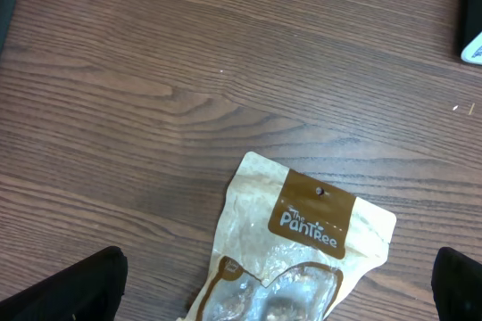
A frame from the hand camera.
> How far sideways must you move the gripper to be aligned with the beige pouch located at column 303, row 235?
24 mm to the right.
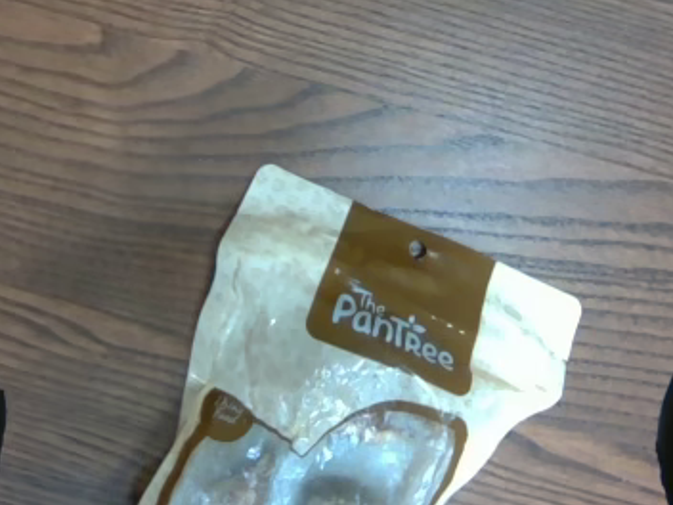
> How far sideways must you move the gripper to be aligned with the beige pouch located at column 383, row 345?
24 mm to the right.
